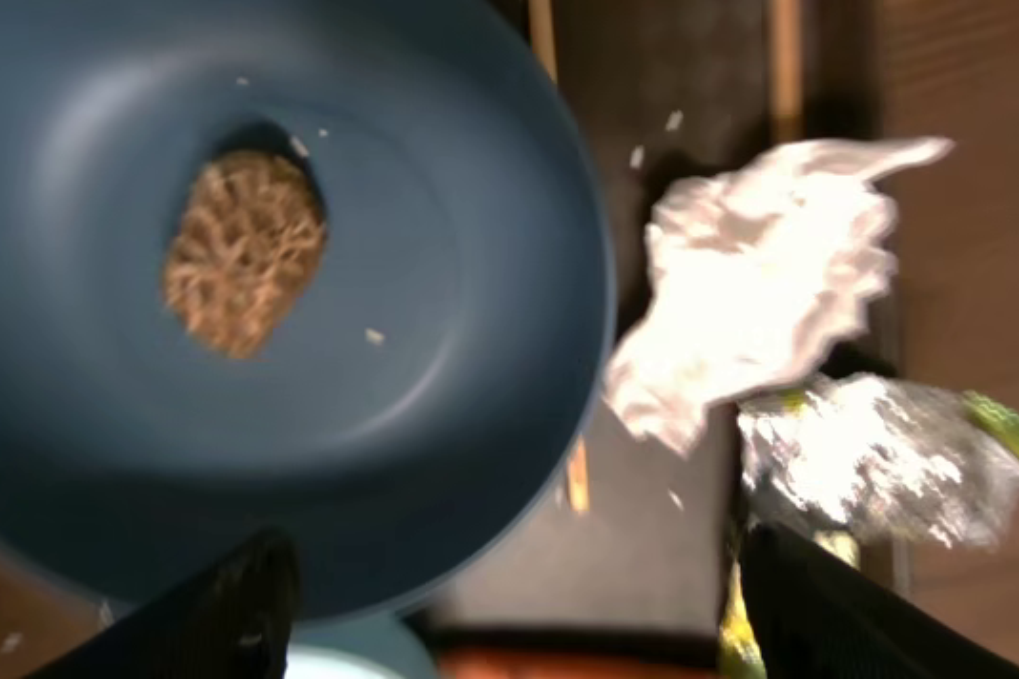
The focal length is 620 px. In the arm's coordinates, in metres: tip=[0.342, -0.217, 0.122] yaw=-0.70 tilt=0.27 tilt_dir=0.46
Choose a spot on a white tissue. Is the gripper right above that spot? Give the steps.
White tissue: pixel (769, 262)
Spot straight below the gripper: (481, 370)
Offset right in the image ≈ 0.087 m
Offset up in the image ≈ 0.037 m
Image right, in the arm's axes = (cos(yaw), sin(yaw)) = (cos(-0.70), sin(-0.70)) = (0.765, -0.644)
Image up, in the arm's axes = (-sin(yaw), cos(yaw)) = (0.644, 0.765)
Move = offset right × image right + offset up × image up = 0.087 × (0.765, -0.644) + 0.037 × (0.644, 0.765) = (0.090, -0.028) m
New position = tip + move = (0.342, -0.217) + (0.090, -0.028) = (0.432, -0.245) m
Length of the move = √(0.090² + (-0.028)²) = 0.094 m
Lined up (within 0.02 m)? 0.094 ≥ 0.02, so no
